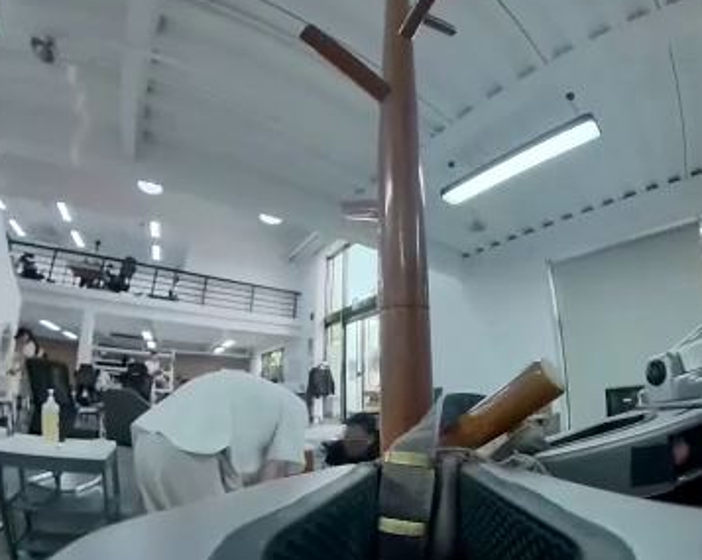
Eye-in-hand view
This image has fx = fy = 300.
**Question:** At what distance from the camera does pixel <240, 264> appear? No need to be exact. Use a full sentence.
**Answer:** Pixel <240, 264> sits 6.1 m from the camera.

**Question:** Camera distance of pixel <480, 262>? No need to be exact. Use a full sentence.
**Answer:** From the viewpoint of this photo, pixel <480, 262> is 3.6 m away.

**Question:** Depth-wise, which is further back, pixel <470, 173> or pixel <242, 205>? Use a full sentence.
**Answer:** Looking at pixel <470, 173> and pixel <242, 205>, the one further back is pixel <242, 205>.

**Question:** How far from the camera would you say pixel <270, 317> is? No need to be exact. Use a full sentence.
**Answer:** In camera coordinates, pixel <270, 317> has a depth of 6.1 m.

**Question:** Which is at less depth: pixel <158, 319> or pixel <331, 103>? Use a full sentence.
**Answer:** Out of pixel <158, 319> and pixel <331, 103>, closest to the camera is pixel <331, 103>.

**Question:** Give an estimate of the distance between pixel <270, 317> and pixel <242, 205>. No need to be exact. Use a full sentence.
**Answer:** The distance from pixel <270, 317> to pixel <242, 205> is 3.9 m.

